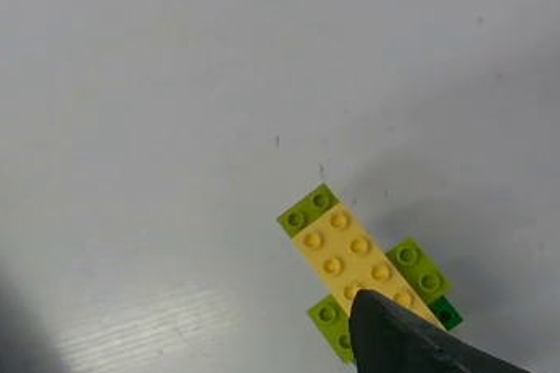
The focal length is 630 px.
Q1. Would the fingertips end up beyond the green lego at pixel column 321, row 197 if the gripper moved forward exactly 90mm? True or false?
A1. false

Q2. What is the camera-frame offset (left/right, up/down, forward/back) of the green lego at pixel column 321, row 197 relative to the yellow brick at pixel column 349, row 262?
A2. left: 9mm, up: 32mm, forward: 21mm

